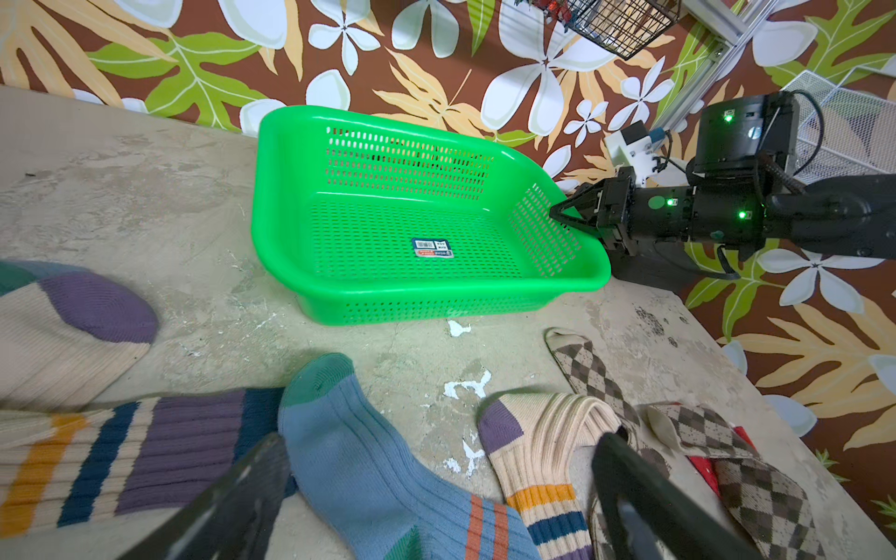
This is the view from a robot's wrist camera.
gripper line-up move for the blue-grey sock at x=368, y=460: 6 cm left, then 13 cm down.
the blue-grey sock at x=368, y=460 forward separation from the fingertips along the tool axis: 9 cm.
